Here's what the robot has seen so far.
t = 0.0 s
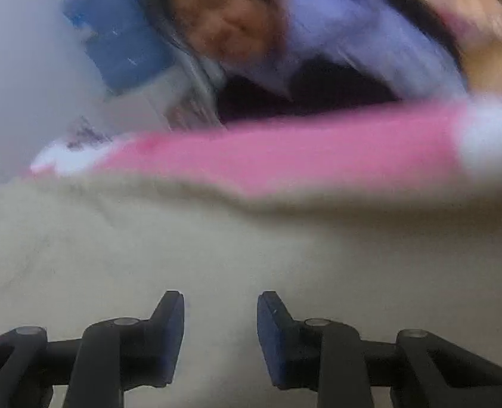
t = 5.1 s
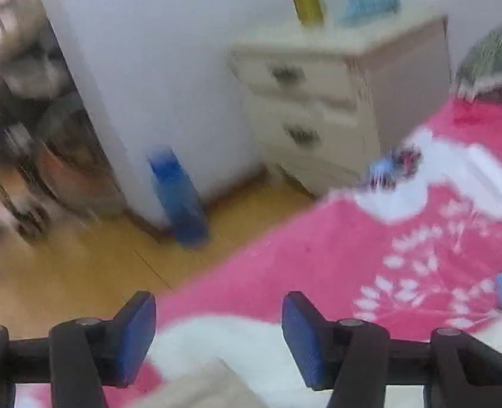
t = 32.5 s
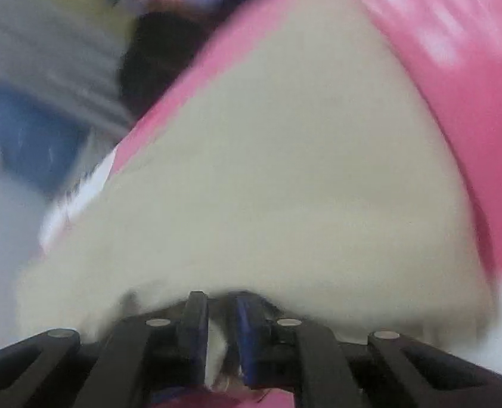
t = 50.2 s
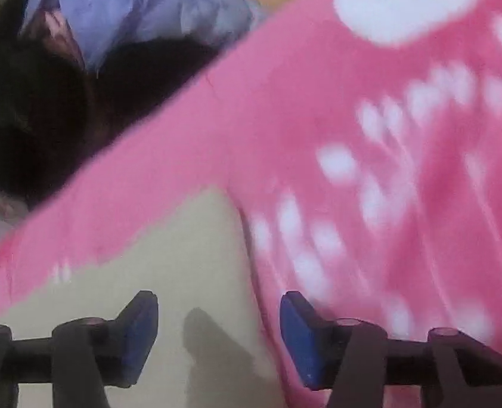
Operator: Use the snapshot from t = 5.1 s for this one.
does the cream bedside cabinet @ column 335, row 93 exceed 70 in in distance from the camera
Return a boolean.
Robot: False
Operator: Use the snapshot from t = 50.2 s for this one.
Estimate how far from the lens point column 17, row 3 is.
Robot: 20.7 in.
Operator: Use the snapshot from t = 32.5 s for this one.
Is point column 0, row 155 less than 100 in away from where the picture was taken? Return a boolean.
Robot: True
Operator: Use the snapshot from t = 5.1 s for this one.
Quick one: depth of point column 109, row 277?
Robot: 56.0 in.
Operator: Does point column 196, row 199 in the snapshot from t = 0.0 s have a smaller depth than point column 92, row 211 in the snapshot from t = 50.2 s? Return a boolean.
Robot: False
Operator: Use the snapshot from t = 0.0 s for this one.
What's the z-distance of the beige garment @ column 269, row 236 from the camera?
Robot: 10.6 in.
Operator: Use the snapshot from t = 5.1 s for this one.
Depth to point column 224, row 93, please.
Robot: 53.7 in.
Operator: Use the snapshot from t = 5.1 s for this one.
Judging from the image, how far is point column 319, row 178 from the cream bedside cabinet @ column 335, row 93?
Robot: 12.2 in.
